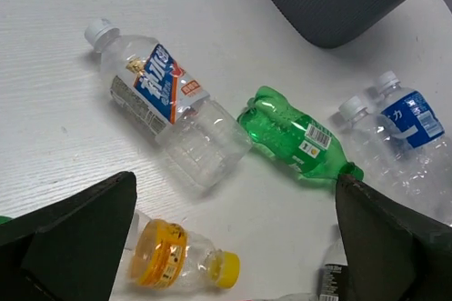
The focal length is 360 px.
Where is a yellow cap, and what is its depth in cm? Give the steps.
Pixel: (226, 281)
Edge pixels: (224, 289), (233, 252)
Apparent size = √((233 - 224)² + (289 - 252)²) = 38 px
True size ≈ 3.3 cm
Depth = focal length × true size / apparent size = 360 × 3.3 / 38 = 31.3 cm
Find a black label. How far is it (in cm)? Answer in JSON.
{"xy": [333, 284], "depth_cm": 36.1}
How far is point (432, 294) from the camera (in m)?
0.069
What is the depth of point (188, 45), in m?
0.436
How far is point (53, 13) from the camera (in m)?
0.378
